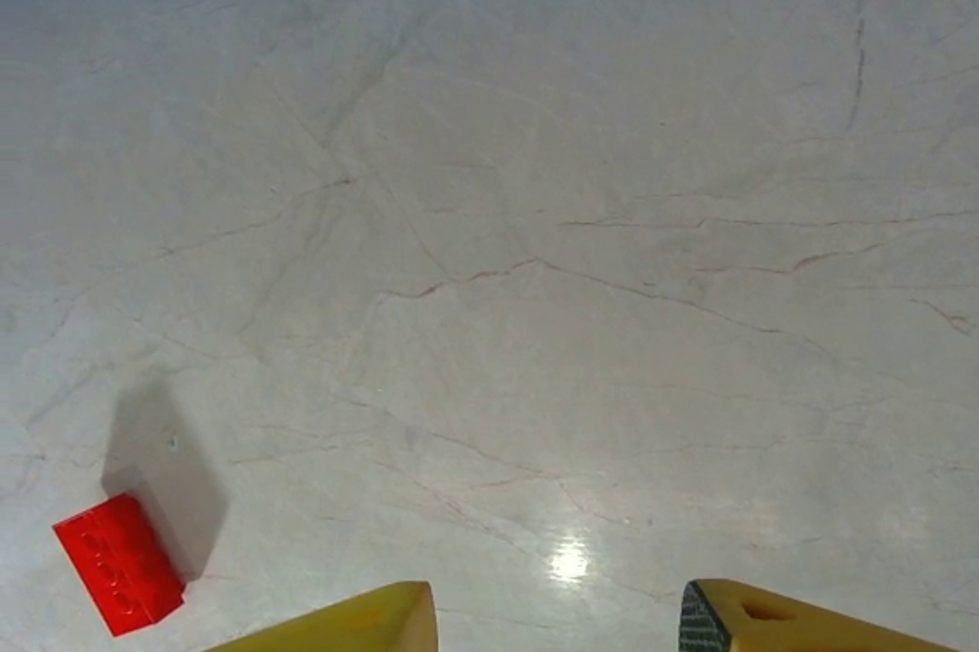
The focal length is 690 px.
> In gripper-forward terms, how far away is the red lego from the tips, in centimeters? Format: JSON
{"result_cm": 18.1}
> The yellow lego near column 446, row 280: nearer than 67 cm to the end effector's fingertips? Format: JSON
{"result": null}
